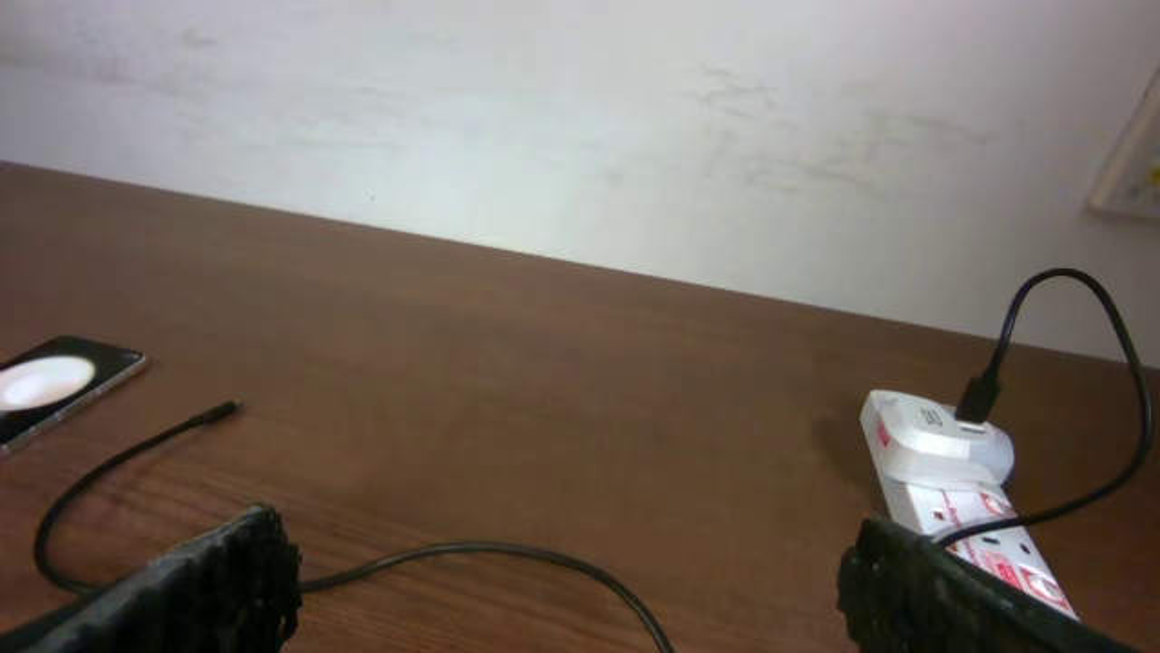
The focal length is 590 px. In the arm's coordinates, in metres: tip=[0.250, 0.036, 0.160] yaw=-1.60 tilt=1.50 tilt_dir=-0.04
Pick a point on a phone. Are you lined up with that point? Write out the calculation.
Phone: pixel (69, 369)
Where the gripper would land if lowered straight down: below the picture
Gap right in the picture ≈ -0.315 m
Gap up in the picture ≈ 0.250 m
Picture right, in the arm's axes = (cos(yaw), sin(yaw)) = (cos(-1.60), sin(-1.60)) = (-0.029, -1.000)
Picture up, in the arm's axes = (-sin(yaw), cos(yaw)) = (1.000, -0.029)
Move = gap right × picture right + gap up × picture up = -0.315 × (-0.029, -1.000) + 0.250 × (1.000, -0.029) = (0.259, 0.308) m
Goal = tip + move = (0.250, 0.036) + (0.259, 0.308) = (0.509, 0.344) m
Length of the move = √(0.259² + 0.308²) = 0.402 m
Lined up (within 0.02 m)? 0.402 ≥ 0.02, so no
